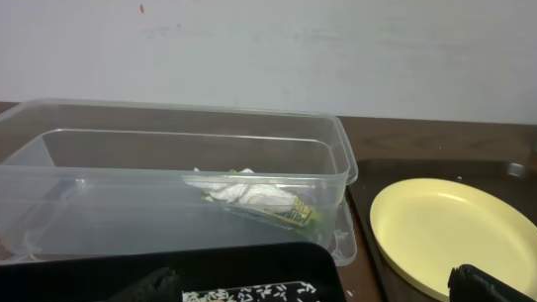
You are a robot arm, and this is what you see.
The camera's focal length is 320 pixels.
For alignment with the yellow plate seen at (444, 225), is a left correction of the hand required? Nope.
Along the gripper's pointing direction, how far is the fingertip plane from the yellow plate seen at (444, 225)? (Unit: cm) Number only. 22.8
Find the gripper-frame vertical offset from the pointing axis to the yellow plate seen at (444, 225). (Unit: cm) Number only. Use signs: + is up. -14.4
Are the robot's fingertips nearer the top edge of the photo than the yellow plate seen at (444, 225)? Nope.
